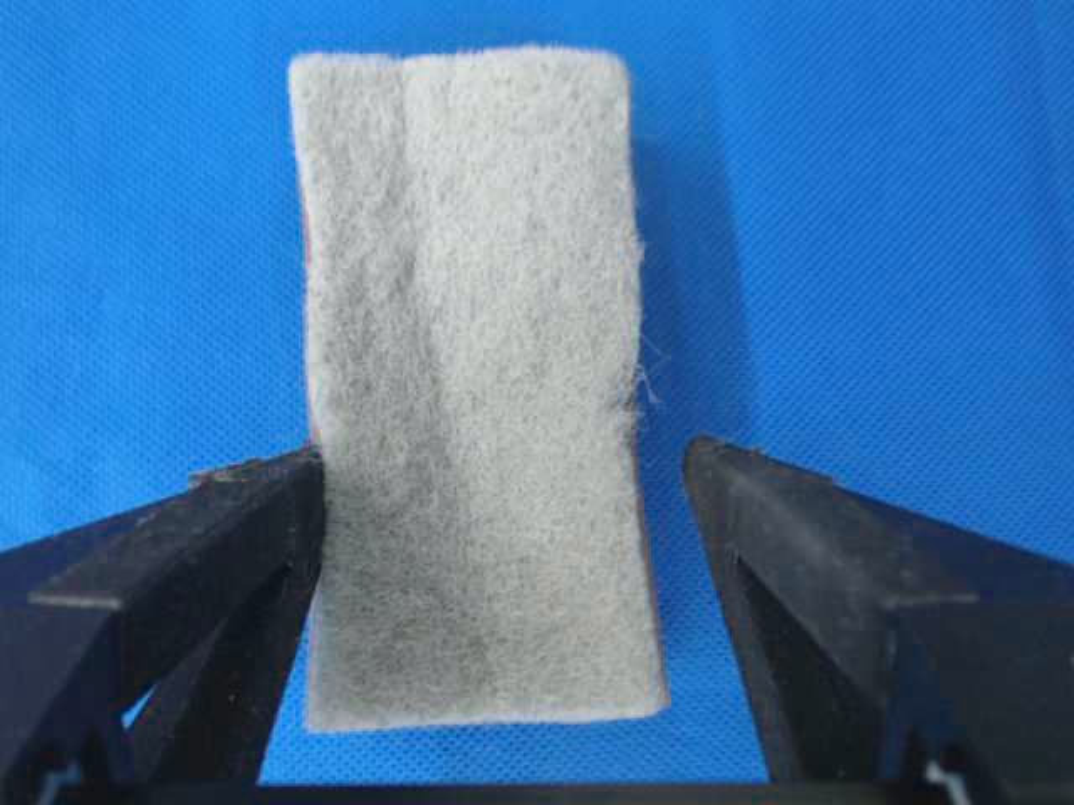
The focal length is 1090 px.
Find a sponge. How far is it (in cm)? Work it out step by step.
Position in the image: (475, 306)
Opposite edges: (469, 53), (486, 722)
Apparent size = sqrt((486 - 469)^2 + (722 - 53)^2) = 669 px
Real size: about 10.1 cm
Depth = focal length * real size / apparent size = 1090 * 10.1 / 669 = 16.5 cm
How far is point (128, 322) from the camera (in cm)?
19.4
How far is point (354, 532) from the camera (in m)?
0.158
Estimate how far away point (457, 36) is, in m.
0.206
